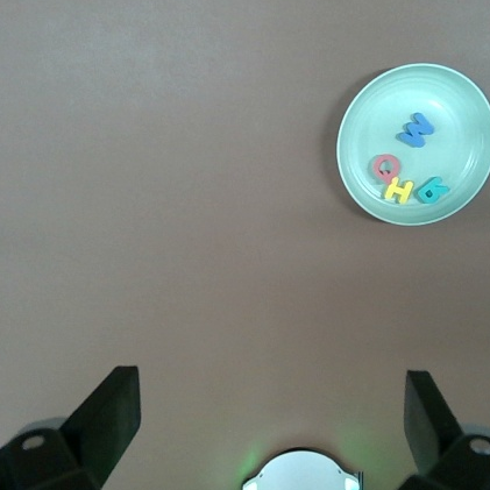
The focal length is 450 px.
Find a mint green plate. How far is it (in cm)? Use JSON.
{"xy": [444, 148], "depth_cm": 57.8}
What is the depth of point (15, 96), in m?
0.54
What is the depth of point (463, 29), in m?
0.54
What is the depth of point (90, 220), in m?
0.59
